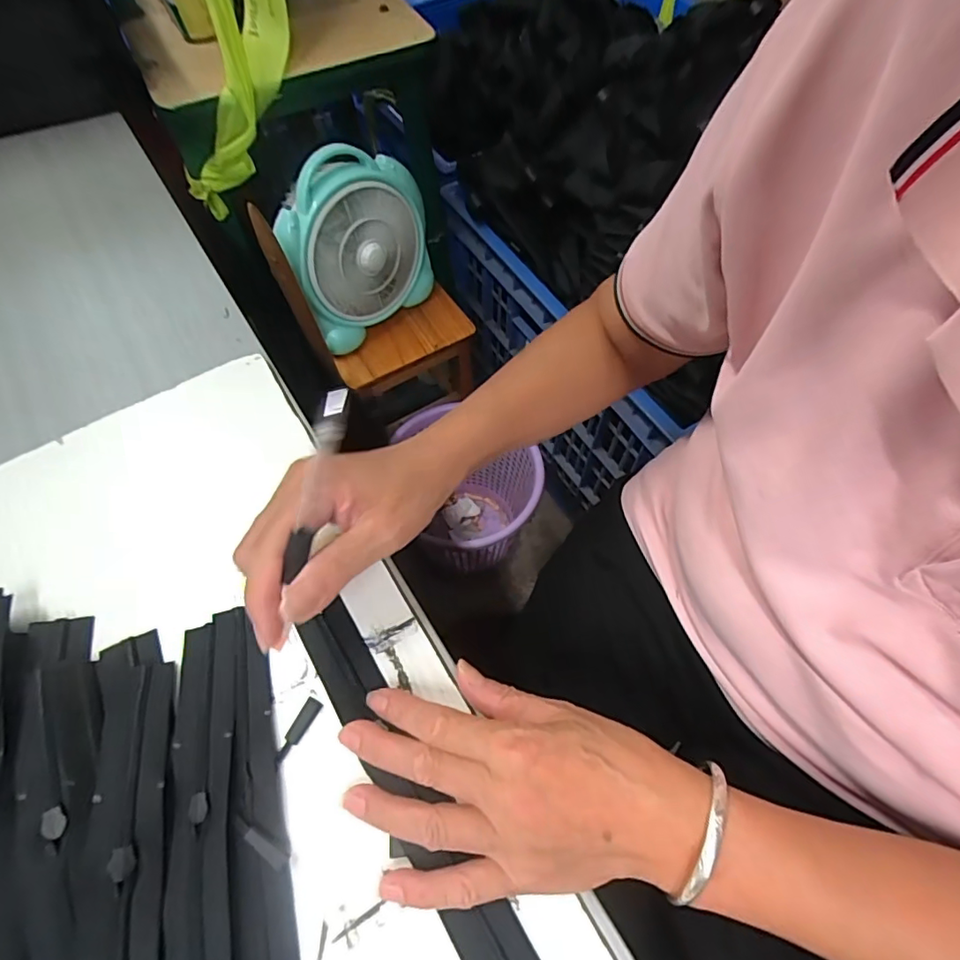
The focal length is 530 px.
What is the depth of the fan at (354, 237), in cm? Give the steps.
Edges: (315, 150), (394, 314)
True span ~ 26.1 cm
Apparent span = sqrt((394 - 315)**2 + (314 - 150)**2) = 182 px
Distance from the camera = focal length * true span / apparent span = 530 * 26.1 / 182 = 76.0 cm
